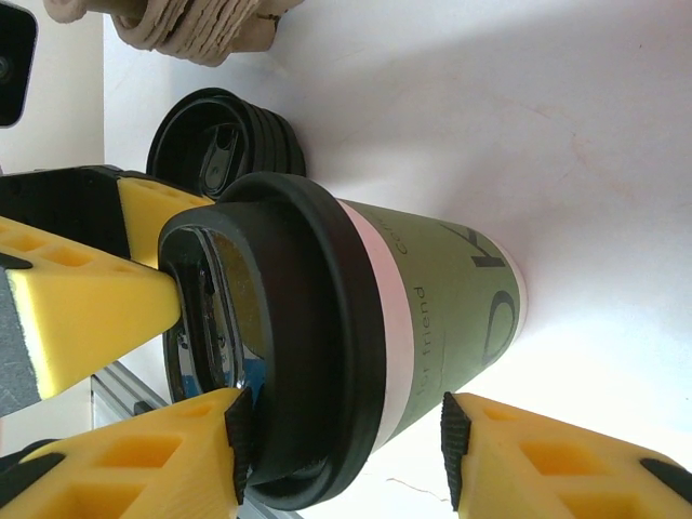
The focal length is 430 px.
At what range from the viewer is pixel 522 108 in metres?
0.17

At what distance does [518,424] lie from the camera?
74 millimetres

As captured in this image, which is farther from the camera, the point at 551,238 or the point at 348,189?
the point at 348,189

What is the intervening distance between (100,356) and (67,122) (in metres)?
0.64

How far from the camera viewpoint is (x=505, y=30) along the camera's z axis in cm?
17.5

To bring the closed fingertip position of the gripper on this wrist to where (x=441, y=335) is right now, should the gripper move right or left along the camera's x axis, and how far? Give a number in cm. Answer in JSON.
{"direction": "right", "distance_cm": 2.5}

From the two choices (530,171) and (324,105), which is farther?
(324,105)

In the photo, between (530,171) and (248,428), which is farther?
(530,171)

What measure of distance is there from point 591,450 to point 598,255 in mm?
109

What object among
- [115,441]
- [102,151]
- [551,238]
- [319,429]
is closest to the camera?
[115,441]

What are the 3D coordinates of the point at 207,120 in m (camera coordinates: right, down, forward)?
(-0.084, -0.085, 0.260)

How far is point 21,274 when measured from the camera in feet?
0.32

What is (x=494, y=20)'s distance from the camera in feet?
0.59

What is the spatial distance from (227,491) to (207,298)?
0.06m

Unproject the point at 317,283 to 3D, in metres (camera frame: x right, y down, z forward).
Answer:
(-0.006, 0.005, 0.092)

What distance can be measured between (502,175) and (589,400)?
95 mm

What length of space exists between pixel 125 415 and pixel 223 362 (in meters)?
0.53

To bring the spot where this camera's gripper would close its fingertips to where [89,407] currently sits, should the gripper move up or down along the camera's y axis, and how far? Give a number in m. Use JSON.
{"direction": "down", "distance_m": 0.198}

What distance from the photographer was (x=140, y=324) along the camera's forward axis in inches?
4.64

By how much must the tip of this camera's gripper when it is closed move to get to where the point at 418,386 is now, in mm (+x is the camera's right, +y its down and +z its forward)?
(17, -2, 11)

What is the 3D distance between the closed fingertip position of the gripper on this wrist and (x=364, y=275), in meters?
0.03

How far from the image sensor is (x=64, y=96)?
59.9cm

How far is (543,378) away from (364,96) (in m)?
0.17

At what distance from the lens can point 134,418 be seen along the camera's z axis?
0.07m

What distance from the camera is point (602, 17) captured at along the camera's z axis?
0.494 feet

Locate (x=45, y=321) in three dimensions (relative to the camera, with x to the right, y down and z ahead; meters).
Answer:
(-0.072, 0.015, 0.101)

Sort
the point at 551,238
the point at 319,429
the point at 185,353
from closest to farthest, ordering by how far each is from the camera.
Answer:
the point at 319,429 < the point at 185,353 < the point at 551,238
